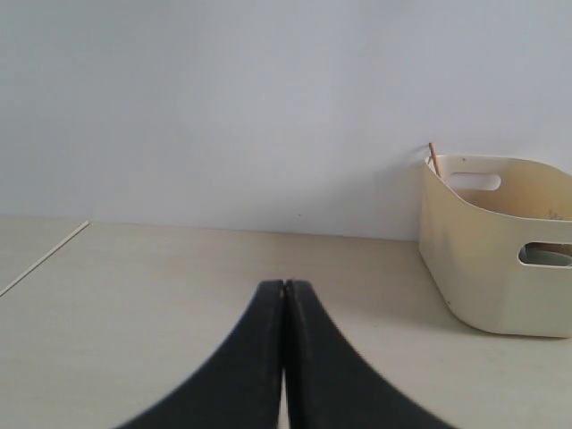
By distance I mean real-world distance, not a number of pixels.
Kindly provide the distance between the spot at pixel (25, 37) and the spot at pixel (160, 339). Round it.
The straight-line distance between the spot at pixel (25, 37) and the spot at pixel (160, 339) is 45 cm.
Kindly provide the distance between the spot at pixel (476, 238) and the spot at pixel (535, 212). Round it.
The straight-line distance between the spot at pixel (476, 238) and the spot at pixel (535, 212) is 23 cm.
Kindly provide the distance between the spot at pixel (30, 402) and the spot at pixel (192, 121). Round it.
The straight-line distance between the spot at pixel (30, 402) and the spot at pixel (192, 121) is 39 cm.
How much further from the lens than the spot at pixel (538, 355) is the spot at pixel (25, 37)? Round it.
In this image, the spot at pixel (25, 37) is behind the spot at pixel (538, 355) by roughly 16 cm.
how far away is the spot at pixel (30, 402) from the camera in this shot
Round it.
Looking through the camera, the spot at pixel (30, 402) is about 37 cm away.
